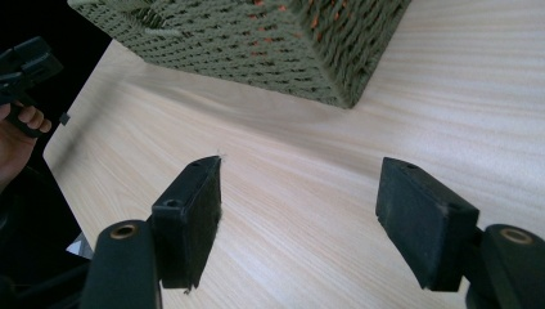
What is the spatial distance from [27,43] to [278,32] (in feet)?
1.565

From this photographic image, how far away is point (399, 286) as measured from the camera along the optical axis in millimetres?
151

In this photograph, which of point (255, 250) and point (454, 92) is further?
point (255, 250)

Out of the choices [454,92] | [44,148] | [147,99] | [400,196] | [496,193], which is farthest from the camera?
[44,148]

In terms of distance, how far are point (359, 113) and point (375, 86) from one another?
23 millimetres

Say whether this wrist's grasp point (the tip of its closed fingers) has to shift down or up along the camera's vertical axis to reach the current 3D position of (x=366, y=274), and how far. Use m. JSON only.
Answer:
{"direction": "down", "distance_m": 0.063}

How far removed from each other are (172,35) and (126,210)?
0.675 feet

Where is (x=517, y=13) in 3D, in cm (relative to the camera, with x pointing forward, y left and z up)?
(16.8, -14.8, 8.5)

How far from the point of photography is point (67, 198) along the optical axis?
1.430 ft

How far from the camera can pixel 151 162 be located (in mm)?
336

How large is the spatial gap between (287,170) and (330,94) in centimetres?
6.6

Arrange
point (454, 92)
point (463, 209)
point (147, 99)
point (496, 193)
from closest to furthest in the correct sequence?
1. point (463, 209)
2. point (496, 193)
3. point (454, 92)
4. point (147, 99)

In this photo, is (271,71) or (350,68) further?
(271,71)

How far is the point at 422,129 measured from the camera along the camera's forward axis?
0.571 ft

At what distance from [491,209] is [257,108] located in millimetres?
190

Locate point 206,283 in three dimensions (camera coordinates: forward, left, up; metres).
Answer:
(0.224, 0.053, -0.104)

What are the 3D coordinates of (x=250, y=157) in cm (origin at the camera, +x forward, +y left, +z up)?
(24.8, 1.9, -0.3)

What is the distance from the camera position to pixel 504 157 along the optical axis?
146 mm

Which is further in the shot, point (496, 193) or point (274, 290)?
point (274, 290)

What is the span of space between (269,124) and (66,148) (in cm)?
47.6

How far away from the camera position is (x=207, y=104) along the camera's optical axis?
0.314 meters

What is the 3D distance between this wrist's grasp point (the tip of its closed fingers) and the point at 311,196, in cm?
9.3

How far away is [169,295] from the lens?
24.1 cm

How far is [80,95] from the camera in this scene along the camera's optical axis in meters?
0.597

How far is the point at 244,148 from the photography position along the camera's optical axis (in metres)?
0.255

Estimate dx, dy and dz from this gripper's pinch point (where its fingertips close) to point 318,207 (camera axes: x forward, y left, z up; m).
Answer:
(0.081, -0.023, -0.031)

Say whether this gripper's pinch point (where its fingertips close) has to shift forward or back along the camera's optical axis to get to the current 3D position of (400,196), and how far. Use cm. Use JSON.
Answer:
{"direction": "back", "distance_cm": 2.5}
